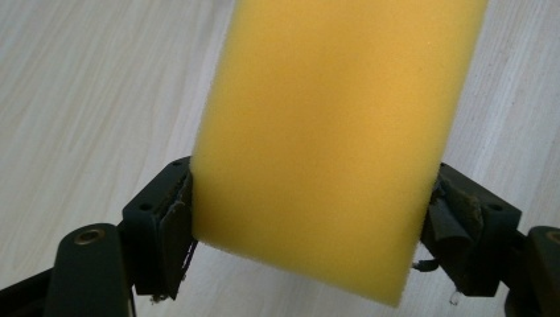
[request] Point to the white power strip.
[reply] This image doesn't seem to have a white power strip in it.
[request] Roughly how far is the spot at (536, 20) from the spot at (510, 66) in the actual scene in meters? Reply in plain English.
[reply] I get 0.036 metres.
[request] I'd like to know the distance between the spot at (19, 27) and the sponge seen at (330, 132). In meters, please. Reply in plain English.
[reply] About 0.343 metres apart.
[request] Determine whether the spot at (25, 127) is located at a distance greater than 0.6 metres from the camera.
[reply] No.
